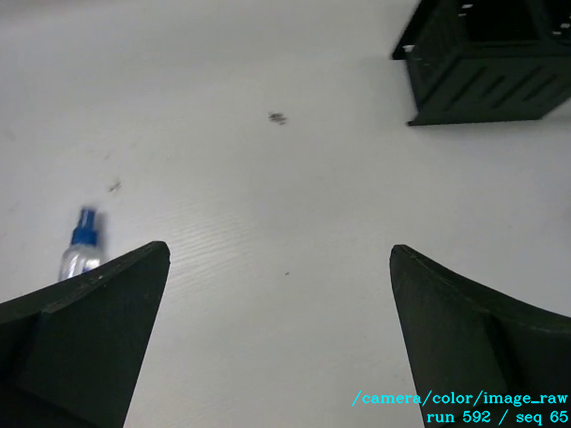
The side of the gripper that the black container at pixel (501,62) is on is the right.
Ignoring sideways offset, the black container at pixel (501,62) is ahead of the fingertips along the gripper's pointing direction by 24.6 cm.
